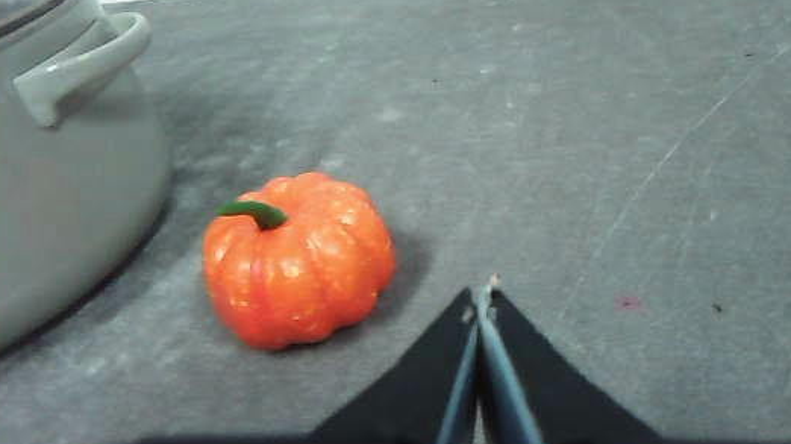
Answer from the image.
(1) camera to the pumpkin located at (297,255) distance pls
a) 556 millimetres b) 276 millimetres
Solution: b
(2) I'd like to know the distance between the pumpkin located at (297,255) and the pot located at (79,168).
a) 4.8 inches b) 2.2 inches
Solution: a
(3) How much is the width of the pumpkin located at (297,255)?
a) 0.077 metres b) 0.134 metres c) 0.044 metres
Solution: a
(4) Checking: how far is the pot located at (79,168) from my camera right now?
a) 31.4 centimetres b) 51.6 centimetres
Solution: a
